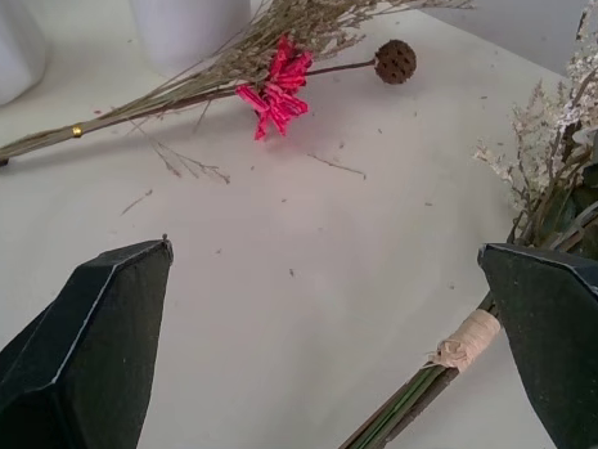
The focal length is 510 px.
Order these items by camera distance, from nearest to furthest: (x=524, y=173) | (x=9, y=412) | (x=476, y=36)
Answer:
(x=9, y=412), (x=524, y=173), (x=476, y=36)

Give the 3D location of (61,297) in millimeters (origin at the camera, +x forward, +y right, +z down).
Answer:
(69, -33, 10)

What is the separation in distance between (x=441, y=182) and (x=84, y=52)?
0.26 metres

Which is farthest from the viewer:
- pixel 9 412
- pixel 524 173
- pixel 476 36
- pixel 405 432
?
pixel 476 36

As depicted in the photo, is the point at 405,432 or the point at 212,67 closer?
the point at 405,432

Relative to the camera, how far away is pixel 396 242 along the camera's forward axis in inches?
10.28

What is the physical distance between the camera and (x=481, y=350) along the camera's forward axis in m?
0.22

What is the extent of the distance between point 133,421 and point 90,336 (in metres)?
0.02

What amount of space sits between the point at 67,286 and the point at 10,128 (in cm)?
27.4

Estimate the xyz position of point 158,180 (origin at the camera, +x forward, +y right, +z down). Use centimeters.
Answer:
(27.6, -7.7, -2.4)

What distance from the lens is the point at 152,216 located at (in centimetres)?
26.2

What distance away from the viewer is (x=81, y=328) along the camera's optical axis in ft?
0.21

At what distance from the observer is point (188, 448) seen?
195 mm

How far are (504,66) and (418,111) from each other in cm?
8.5

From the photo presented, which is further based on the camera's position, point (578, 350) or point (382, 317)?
point (382, 317)

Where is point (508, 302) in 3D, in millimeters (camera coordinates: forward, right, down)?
(95, 39, 14)

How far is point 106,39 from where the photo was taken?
0.35m

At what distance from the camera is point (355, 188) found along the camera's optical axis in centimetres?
28.1

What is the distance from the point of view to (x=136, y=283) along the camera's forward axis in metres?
0.08

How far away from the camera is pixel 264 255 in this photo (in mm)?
252

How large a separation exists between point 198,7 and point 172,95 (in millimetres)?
57

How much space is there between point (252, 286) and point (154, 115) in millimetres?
133

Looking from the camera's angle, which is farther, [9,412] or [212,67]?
[212,67]
